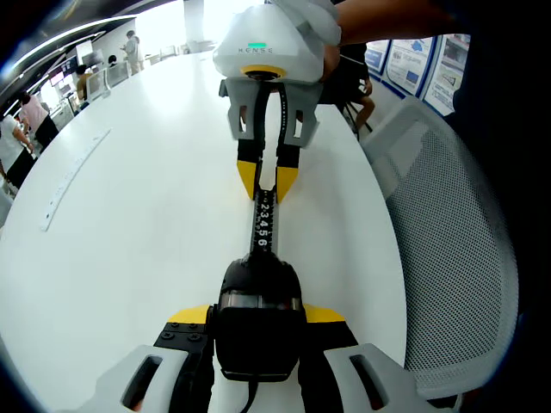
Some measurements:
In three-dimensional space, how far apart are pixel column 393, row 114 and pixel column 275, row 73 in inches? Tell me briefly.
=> Straight line: 10.9 inches.
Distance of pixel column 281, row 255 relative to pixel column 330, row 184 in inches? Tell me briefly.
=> Just about 4.8 inches.
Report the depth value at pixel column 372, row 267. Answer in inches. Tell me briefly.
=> About 7.0 inches.
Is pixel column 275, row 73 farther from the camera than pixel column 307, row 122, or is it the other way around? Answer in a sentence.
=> That's pixel column 307, row 122.
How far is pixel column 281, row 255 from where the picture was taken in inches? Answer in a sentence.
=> Pixel column 281, row 255 sits about 7.1 inches away.
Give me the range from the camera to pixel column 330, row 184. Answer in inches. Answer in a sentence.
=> The depth is 9.2 inches.
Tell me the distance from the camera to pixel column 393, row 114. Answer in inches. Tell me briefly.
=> Estimated at 9.0 inches.
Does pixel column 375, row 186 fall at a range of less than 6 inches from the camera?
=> No
